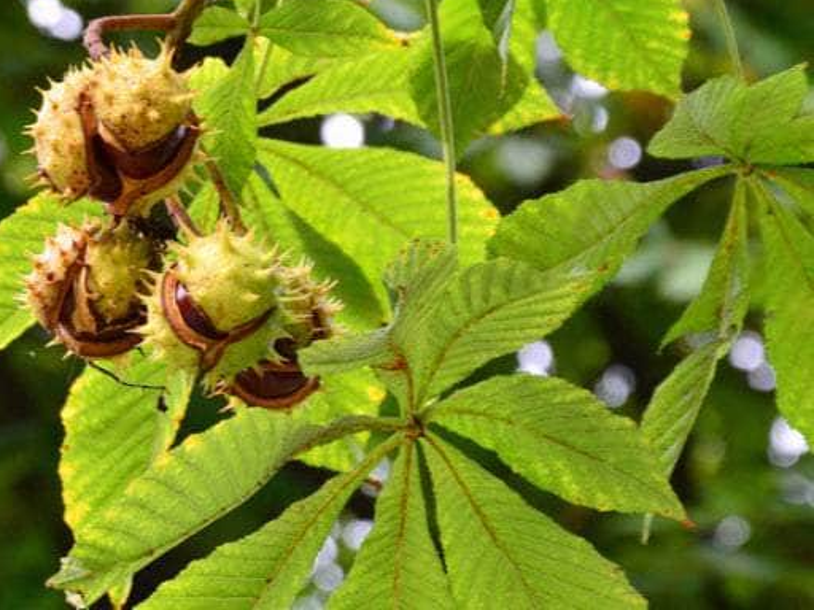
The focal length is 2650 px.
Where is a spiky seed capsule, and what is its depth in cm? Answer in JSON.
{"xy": [239, 316], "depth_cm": 93.5}
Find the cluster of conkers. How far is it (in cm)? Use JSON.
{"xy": [143, 272], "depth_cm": 98.4}
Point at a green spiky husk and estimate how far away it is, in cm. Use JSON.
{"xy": [62, 135], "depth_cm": 97.2}
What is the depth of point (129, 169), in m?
0.967
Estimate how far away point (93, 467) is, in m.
1.077
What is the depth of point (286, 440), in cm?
86.9
